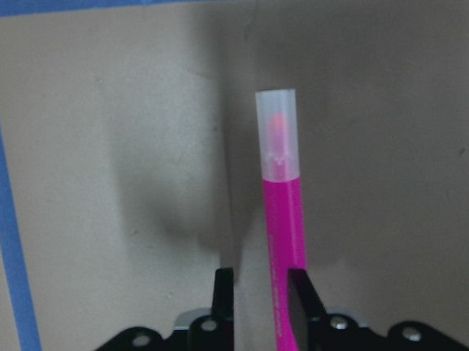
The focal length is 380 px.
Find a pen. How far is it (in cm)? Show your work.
Position in the image: (275, 105)
Edges: (266, 221), (302, 219)
Apparent size = sqrt((302 - 266)^2 + (221 - 219)^2) = 36 px
Physical size: about 1.5 cm
Depth = focal length * physical size / apparent size = 380 * 1.5 / 36 = 15.8 cm
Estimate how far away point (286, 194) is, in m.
0.153
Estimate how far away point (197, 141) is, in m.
0.160
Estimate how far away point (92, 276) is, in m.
0.172
